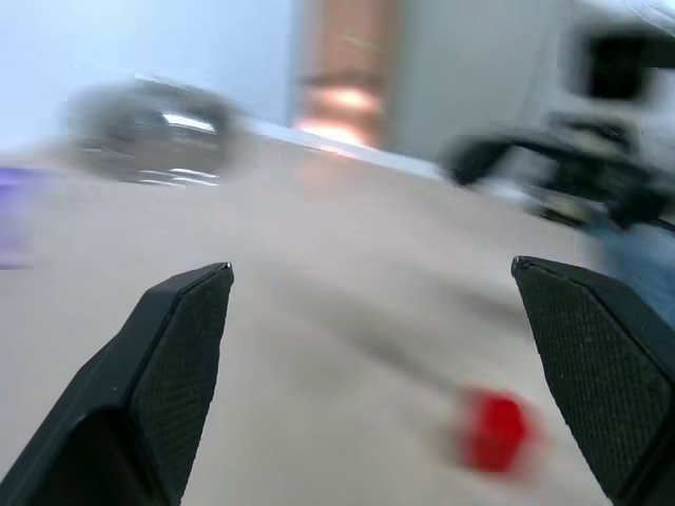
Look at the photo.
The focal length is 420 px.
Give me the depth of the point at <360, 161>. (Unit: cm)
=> 74.9cm.
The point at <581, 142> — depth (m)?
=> 0.233m.
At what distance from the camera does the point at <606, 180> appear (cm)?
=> 22.4cm.
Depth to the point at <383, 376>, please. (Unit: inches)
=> 11.7in.
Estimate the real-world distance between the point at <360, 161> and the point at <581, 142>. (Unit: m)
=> 0.536m.
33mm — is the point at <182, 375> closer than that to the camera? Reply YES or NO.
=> NO.
